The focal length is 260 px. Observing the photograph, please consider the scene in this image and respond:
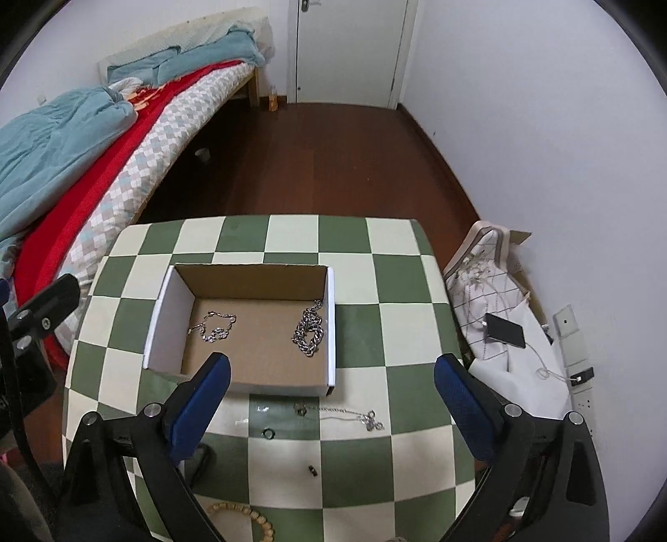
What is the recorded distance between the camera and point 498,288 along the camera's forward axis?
26.39 inches

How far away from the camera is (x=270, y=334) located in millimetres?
294

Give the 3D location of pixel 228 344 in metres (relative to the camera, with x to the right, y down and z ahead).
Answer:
(-0.123, 0.072, 0.282)

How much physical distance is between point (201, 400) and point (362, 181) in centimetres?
126.2

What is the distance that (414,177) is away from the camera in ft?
4.179

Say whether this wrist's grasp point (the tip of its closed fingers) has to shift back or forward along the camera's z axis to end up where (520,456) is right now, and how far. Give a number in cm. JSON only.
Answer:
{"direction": "back", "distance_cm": 8.6}

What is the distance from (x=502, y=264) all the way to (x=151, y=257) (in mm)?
924

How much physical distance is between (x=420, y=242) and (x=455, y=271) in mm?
364

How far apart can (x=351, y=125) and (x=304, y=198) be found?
0.915 m

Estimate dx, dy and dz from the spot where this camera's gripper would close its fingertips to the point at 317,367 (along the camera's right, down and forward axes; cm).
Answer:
(-1.7, 5.7, 14.8)

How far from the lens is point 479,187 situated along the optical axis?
99.5 cm

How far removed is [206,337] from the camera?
282 millimetres

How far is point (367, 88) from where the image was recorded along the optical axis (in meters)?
1.693

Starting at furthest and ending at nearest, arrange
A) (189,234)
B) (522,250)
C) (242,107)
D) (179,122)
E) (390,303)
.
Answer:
(242,107), (522,250), (179,122), (189,234), (390,303)

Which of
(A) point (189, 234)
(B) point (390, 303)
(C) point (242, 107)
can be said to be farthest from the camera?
(C) point (242, 107)

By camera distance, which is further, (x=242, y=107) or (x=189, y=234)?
(x=242, y=107)

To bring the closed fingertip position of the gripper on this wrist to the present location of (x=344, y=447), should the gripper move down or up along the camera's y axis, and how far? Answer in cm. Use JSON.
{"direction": "down", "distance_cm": 13.7}

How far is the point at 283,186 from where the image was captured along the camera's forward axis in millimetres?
1134

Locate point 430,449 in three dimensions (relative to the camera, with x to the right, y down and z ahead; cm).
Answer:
(11.1, 18.8, 23.2)

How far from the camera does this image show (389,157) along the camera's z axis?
1.362 m

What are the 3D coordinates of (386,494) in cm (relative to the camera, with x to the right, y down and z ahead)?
(5.8, 22.7, 20.3)

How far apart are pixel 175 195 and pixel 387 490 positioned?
1.385 metres

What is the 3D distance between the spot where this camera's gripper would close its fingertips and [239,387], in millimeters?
142

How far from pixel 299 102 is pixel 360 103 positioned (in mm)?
525

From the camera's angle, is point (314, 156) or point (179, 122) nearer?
point (179, 122)

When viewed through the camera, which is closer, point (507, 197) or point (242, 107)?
point (507, 197)

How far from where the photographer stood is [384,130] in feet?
5.193
